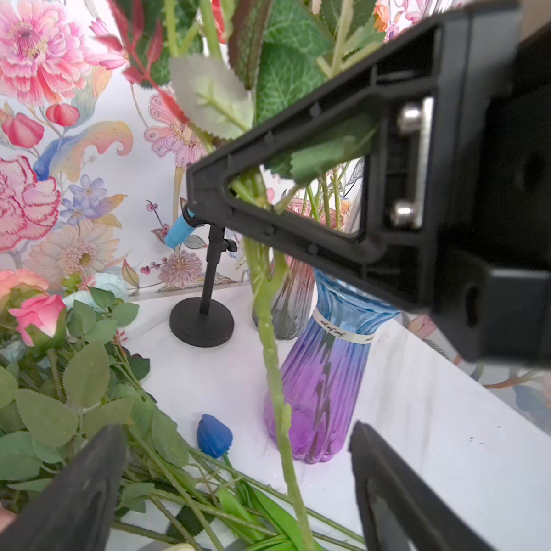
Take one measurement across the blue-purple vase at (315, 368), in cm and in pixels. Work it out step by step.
True span ≈ 8.1 cm
Edge pixels: (287, 356), (359, 387)
Span in the image = √((359 − 287)² + (387 − 356)²) = 78 px
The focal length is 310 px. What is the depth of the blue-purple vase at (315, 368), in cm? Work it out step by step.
Depth = focal length × true span ÷ span in the image = 310 × 8.1 ÷ 78 = 32.2 cm
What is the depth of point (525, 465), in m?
0.43
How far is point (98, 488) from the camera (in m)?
0.08
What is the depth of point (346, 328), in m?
0.29
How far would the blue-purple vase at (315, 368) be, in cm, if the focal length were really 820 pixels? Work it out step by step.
Depth = focal length × true span ÷ span in the image = 820 × 8.1 ÷ 78 = 85.2 cm
